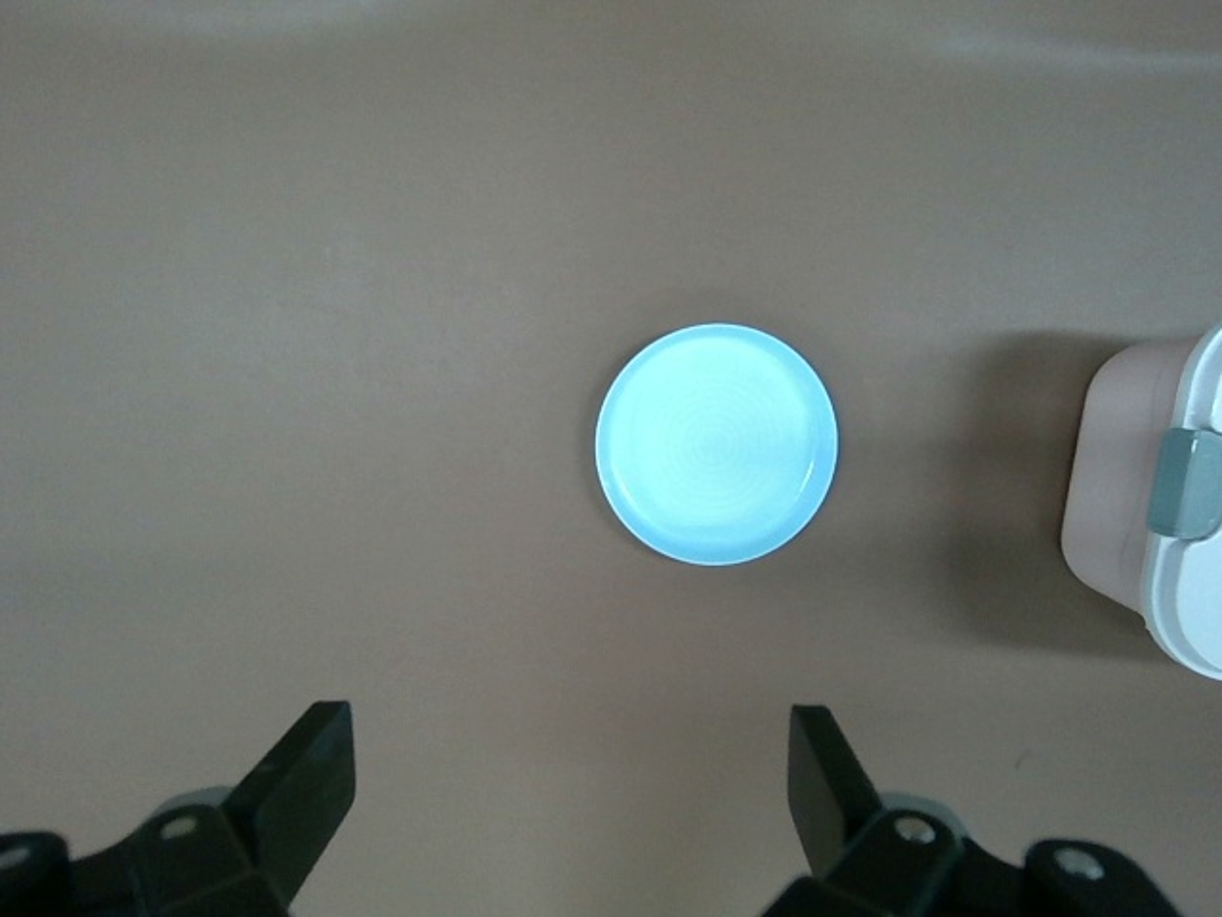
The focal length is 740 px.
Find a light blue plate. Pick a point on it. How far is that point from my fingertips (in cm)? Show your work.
Where the fingertips would meet: pixel (570, 746), depth ~ 16.4 cm
Light blue plate: pixel (716, 444), depth ~ 58.4 cm
Forward = object depth - fingertip depth = 58.4 - 16.4 = 42.0 cm
Right of the fingertips ~ 8.9 cm
Down from the fingertips ~ -8.0 cm
Distance = sqrt(forward**2 + right**2 + down**2) = sqrt(42.0**2 + 8.9**2 + (-8.0)**2) = 43.7 cm
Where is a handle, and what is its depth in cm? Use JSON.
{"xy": [1188, 486], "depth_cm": 43.1}
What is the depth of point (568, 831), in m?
0.623
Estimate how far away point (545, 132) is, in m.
0.561
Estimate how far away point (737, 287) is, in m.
0.575
